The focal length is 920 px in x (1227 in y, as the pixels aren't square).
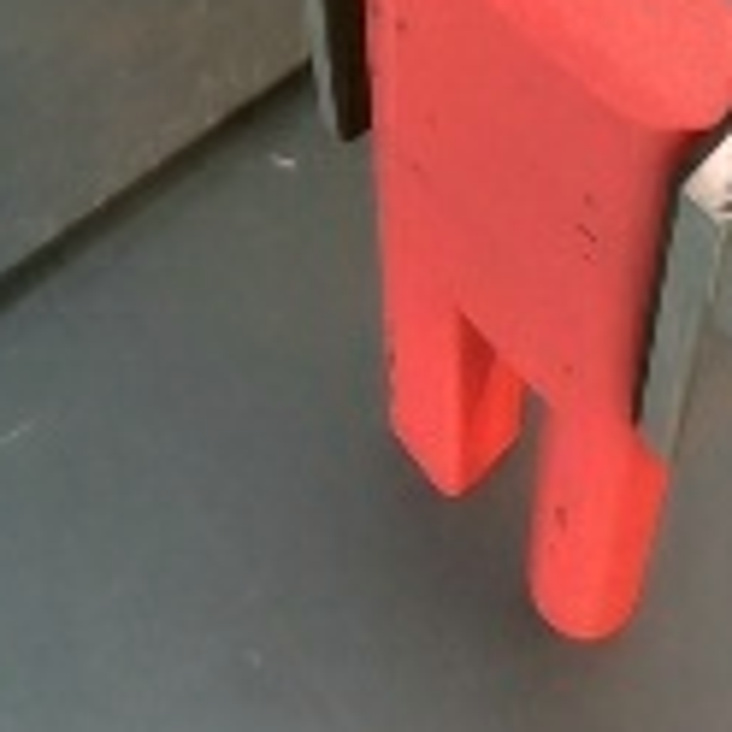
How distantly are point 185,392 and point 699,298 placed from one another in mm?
141

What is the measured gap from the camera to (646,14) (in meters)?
0.114

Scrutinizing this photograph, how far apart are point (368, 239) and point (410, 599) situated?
79 mm

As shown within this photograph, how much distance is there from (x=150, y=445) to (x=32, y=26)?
8.4 centimetres

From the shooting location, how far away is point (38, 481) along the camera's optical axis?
0.214 meters

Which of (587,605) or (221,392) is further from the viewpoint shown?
(221,392)

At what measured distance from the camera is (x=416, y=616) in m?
0.189

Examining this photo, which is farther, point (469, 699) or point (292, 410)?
point (292, 410)

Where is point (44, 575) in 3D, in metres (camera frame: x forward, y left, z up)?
(0.202, 0.067, -0.034)

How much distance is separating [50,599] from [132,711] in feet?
0.092

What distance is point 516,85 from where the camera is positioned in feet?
0.405

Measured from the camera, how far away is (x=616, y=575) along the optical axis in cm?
16.6

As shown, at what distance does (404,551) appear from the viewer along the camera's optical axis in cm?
19.6

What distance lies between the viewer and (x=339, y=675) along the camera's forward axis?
0.606 feet

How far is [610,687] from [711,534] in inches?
1.41

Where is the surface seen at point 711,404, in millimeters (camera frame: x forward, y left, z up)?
(124, -48, -4)

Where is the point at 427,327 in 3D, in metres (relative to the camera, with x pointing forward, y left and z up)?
(0.169, -0.012, 0.005)

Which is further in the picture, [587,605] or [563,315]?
[587,605]

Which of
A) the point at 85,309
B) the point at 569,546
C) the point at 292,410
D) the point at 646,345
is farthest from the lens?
the point at 85,309

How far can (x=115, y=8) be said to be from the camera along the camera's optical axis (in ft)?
0.798

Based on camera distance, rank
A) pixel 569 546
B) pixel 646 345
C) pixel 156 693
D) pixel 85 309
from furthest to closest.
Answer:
pixel 85 309
pixel 156 693
pixel 569 546
pixel 646 345

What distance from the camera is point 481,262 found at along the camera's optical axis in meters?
0.146

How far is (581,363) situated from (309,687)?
0.266ft
